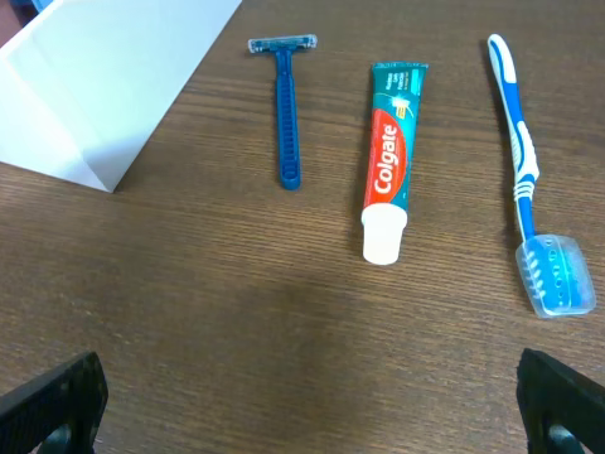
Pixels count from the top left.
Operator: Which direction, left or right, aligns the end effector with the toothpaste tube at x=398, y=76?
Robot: right
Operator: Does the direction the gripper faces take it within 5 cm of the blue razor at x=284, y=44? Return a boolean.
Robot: False
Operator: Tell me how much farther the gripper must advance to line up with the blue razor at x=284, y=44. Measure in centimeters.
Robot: 23.4
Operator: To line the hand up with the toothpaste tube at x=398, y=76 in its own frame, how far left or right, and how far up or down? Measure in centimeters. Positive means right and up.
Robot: [5.9, 5.0]
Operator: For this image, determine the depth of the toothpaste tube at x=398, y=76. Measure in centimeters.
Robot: 25.0
